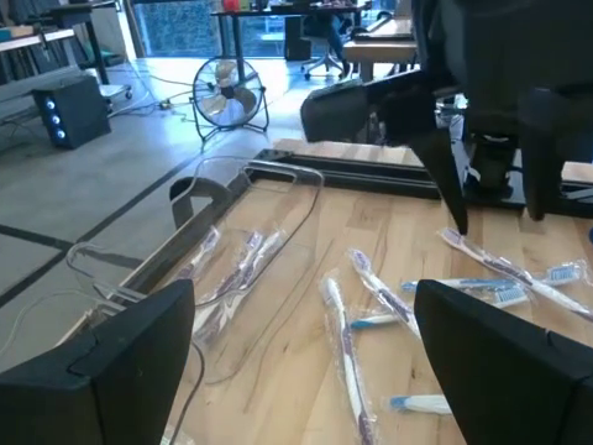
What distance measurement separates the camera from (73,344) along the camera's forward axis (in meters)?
0.065

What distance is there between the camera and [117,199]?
8.509 ft

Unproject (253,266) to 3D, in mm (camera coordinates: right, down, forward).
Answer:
(-53, 54, 487)

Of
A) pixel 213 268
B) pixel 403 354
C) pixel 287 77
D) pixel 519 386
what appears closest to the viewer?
pixel 519 386

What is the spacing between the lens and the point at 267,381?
0.355 metres

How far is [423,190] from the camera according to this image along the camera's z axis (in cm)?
61.8

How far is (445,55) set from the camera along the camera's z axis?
0.178 meters

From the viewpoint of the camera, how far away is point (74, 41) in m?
3.918

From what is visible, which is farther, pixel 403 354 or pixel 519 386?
pixel 403 354

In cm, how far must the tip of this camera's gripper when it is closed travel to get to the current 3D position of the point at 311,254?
40.4

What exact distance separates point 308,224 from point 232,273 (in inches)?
5.86

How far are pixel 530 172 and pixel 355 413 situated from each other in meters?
0.224

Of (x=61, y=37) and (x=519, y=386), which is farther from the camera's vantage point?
(x=61, y=37)

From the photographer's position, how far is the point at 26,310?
1.720 m

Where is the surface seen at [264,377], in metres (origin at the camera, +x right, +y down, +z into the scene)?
(-0.029, 0.140, 0.359)

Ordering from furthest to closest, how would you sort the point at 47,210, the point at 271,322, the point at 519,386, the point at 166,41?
the point at 166,41
the point at 47,210
the point at 271,322
the point at 519,386

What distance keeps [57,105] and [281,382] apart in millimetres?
3722

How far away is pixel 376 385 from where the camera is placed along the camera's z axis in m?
0.349

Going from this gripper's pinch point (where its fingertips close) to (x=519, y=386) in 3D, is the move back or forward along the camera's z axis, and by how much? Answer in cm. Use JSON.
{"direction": "back", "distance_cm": 3.9}

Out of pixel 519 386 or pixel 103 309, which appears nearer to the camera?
pixel 519 386

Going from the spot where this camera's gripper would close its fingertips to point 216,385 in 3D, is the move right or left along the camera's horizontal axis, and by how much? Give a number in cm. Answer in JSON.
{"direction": "left", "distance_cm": 7.6}

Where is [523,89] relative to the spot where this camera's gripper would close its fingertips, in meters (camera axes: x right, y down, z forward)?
(0.076, -0.067, 0.035)

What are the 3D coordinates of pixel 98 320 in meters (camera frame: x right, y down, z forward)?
(-0.204, 0.101, 0.398)

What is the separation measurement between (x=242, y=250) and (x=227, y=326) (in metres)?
0.131

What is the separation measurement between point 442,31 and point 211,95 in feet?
11.694

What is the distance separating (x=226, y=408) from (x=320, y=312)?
140mm

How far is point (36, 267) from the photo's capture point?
198.4 cm
